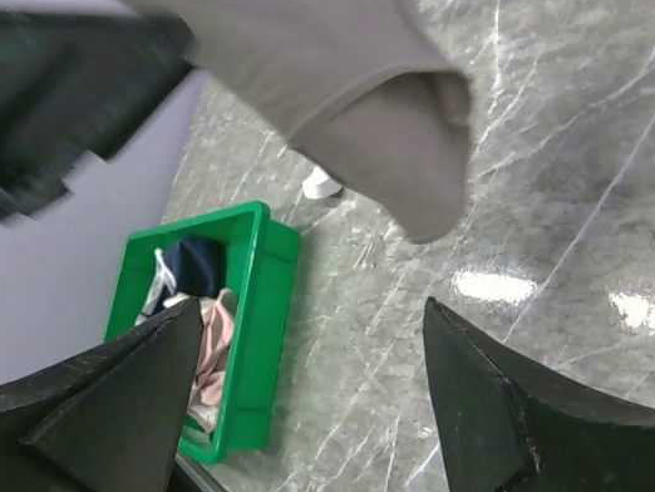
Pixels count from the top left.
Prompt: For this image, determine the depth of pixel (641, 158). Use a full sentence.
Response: The image puts pixel (641, 158) at a depth of 0.287 m.

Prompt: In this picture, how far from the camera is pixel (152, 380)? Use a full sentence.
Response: The distance from the camera to pixel (152, 380) is 0.109 m.

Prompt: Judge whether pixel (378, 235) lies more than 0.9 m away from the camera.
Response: no

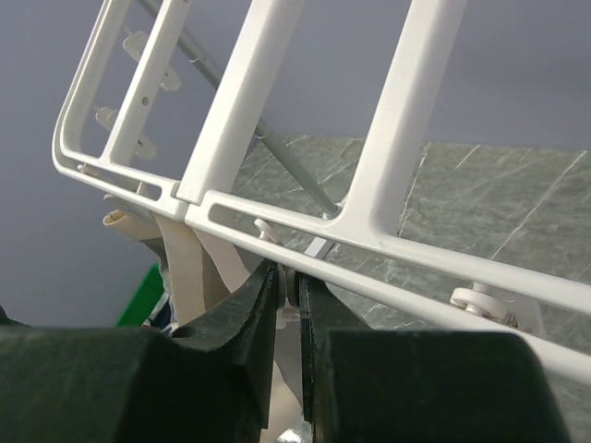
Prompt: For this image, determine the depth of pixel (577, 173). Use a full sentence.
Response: The image puts pixel (577, 173) at a depth of 0.497 m.

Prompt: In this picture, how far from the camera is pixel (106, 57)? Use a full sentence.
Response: The distance from the camera to pixel (106, 57) is 0.270 m.

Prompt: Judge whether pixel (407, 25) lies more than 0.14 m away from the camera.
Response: no

